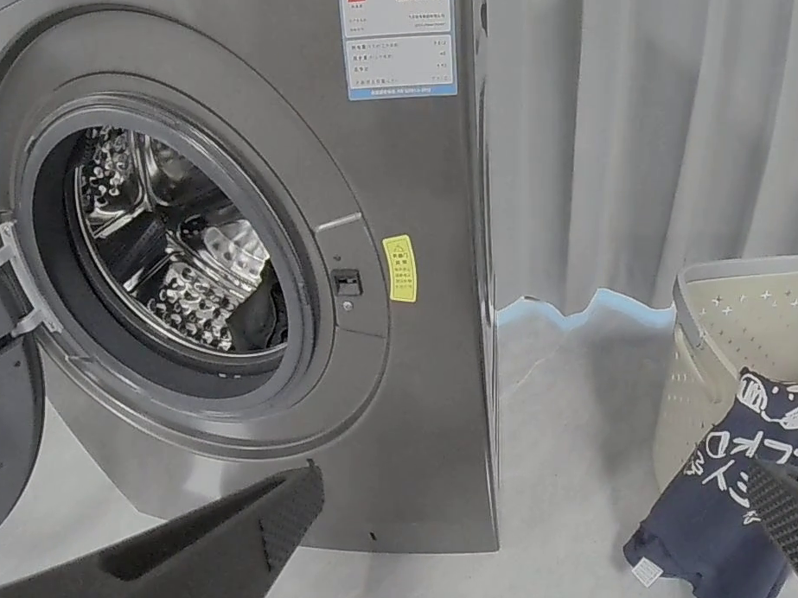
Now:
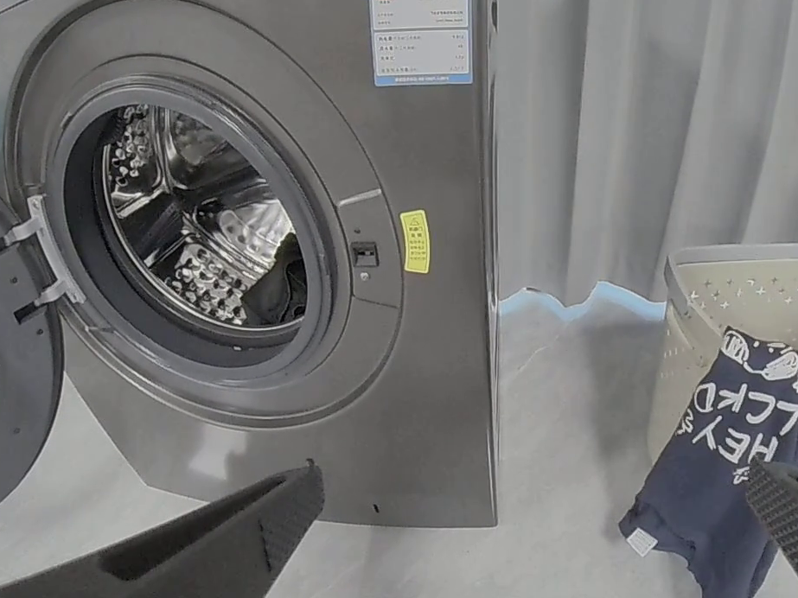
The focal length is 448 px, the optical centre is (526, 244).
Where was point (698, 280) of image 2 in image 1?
[707, 297]
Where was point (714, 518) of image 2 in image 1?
[722, 554]
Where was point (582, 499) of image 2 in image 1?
[586, 519]
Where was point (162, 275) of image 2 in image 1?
[145, 297]
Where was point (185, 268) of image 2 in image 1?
[169, 288]
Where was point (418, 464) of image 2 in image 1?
[415, 493]
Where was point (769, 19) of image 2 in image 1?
[770, 17]
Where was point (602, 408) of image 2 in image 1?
[605, 422]
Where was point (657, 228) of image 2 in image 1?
[658, 234]
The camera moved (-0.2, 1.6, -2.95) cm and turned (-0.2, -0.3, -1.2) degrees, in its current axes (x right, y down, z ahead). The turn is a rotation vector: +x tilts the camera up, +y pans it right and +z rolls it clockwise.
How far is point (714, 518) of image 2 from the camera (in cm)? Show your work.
Match in image 1: (722, 554)
Lens distortion: too large to triangulate
Estimated depth ≈ 43.4 cm
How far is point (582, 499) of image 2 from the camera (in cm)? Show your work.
Match in image 1: (586, 519)
Lens distortion: too large to triangulate
Estimated depth ≈ 62.9 cm
